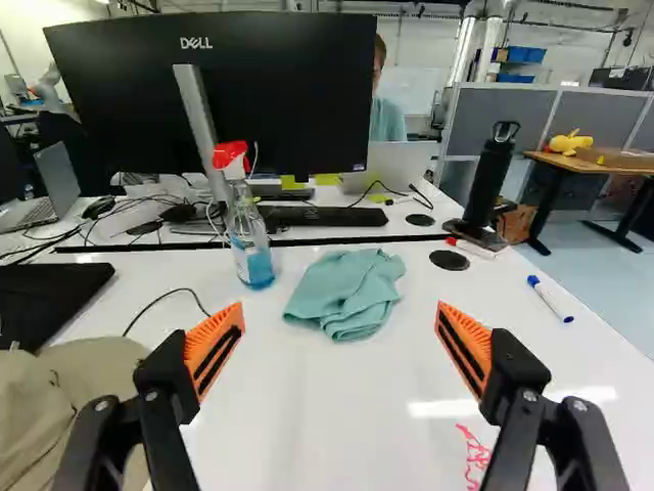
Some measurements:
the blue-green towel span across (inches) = 7.2
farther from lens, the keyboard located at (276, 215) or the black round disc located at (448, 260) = keyboard
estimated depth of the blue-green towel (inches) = 16.7
